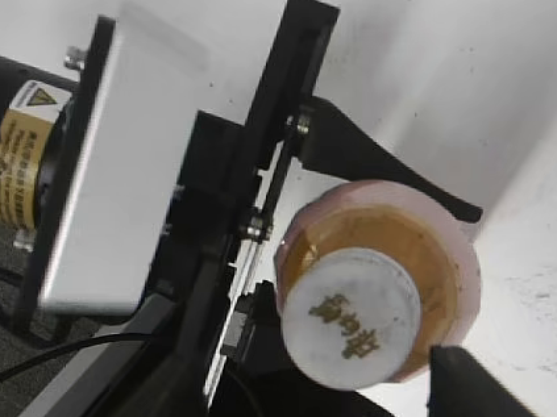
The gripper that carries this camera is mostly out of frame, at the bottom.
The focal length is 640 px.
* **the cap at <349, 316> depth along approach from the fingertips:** 23 millimeters
